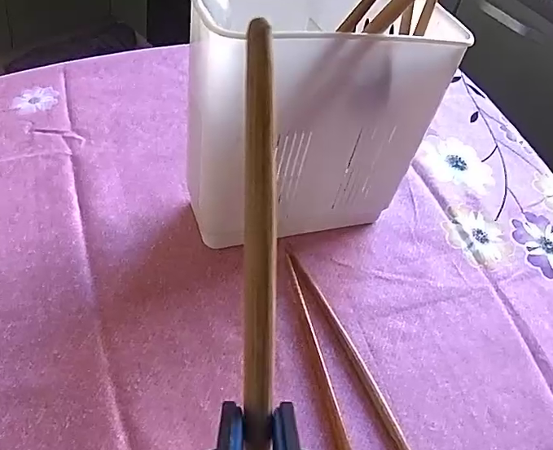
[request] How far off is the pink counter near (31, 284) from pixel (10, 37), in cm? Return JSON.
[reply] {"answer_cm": 166.1}
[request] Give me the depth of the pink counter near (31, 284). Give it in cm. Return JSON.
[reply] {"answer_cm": 28.7}
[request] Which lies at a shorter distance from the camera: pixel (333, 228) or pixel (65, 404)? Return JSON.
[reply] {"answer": "pixel (65, 404)"}
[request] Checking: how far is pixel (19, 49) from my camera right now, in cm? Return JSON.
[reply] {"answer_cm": 161.6}
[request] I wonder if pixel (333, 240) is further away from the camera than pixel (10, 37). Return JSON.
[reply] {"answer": false}
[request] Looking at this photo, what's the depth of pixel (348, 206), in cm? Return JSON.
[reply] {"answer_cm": 33.6}
